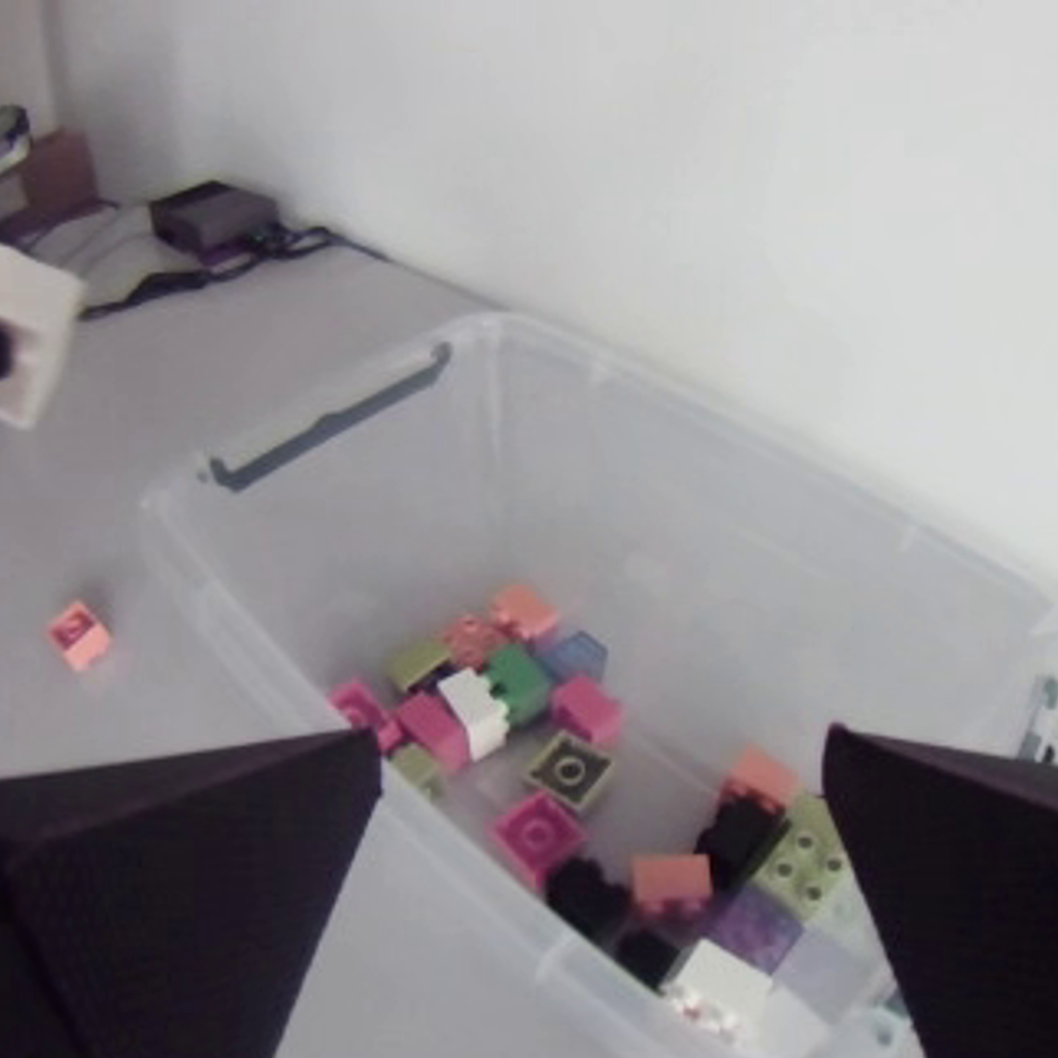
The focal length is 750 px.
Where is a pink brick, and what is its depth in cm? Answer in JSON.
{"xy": [432, 727], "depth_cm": 33.4}
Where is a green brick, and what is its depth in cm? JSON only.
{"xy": [520, 678], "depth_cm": 35.8}
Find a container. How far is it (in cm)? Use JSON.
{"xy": [497, 458], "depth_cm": 36.0}
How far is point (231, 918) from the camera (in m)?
0.062
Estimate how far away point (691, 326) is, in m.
0.580
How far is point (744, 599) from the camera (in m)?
0.304
